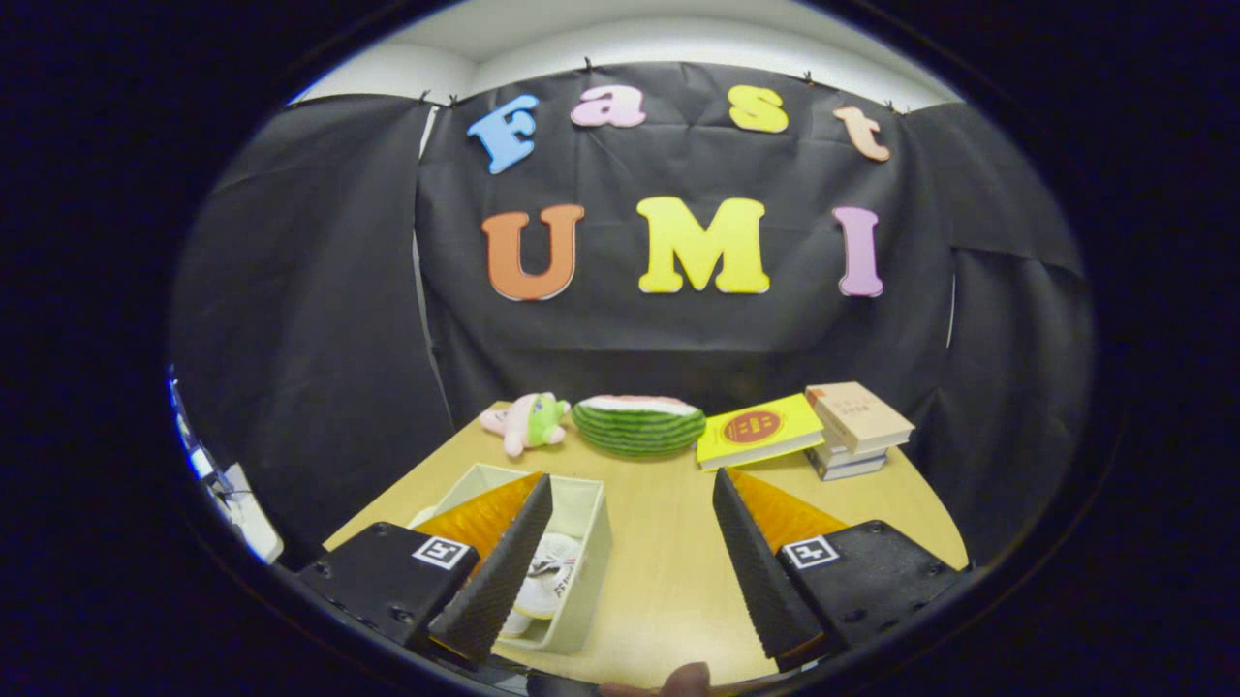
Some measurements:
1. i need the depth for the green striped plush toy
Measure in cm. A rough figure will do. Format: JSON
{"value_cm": 64}
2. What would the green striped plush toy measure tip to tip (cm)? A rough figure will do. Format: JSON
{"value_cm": 29}
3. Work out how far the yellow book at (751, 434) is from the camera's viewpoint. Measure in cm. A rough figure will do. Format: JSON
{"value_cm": 64}
